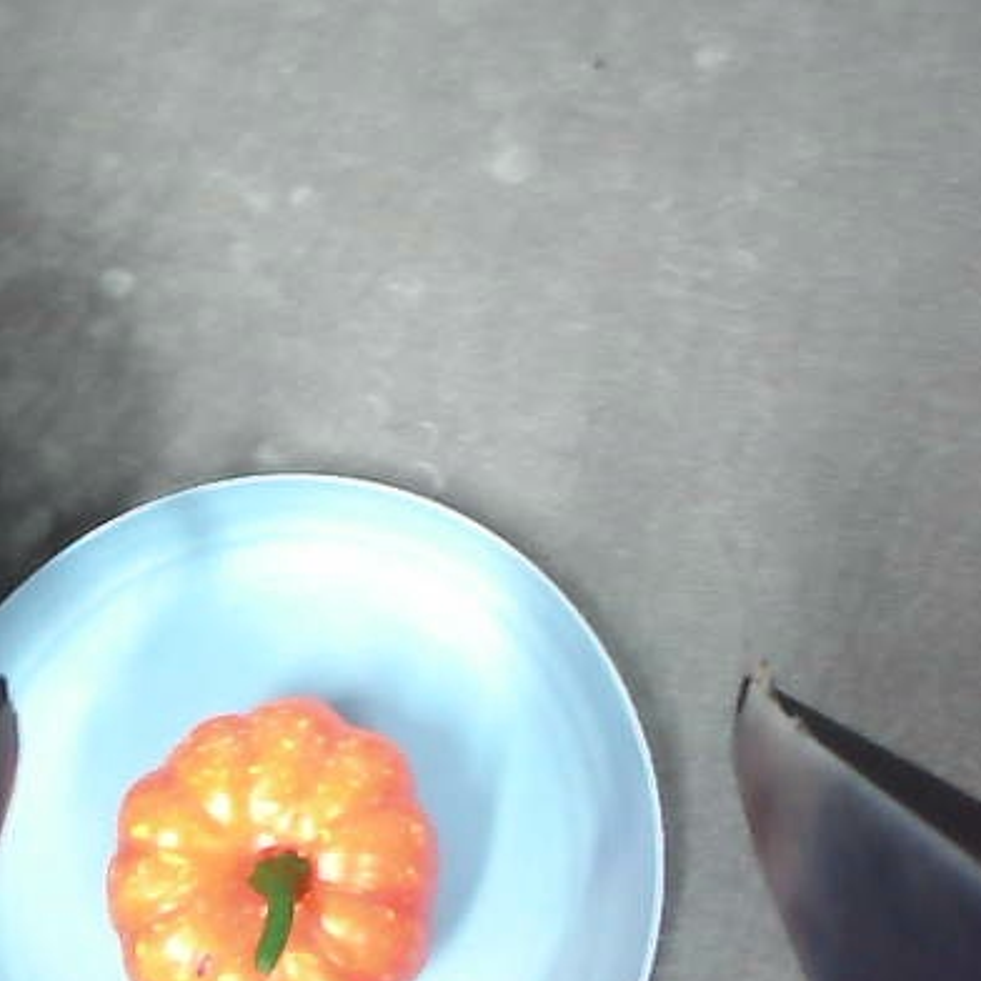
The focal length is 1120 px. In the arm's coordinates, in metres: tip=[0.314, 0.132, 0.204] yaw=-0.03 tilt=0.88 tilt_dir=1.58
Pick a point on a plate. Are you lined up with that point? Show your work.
Plate: pixel (559, 747)
Going straight down, the gripper lands at: (402, 932)
Error right in the image ≈ 0.044 m
Error up in the image ≈ 0.046 m
Image right, in the arm's axes = (cos(yaw), sin(yaw)) = (cos(-0.03), sin(-0.03)) = (1.000, -0.030)
Image up, in the arm's axes = (-sin(yaw), cos(yaw)) = (0.030, 1.000)
Move = error right · image right + error up · image up = 0.044 · (1.000, -0.030) + 0.046 · (0.030, 1.000) = (0.045, 0.045) m
New position = tip + move = (0.314, 0.132) + (0.045, 0.045) = (0.359, 0.177) m
Length of the move = √(0.045² + 0.045²) = 0.064 m
Lined up (within 0.02 m)? 0.064 ≥ 0.02, so no
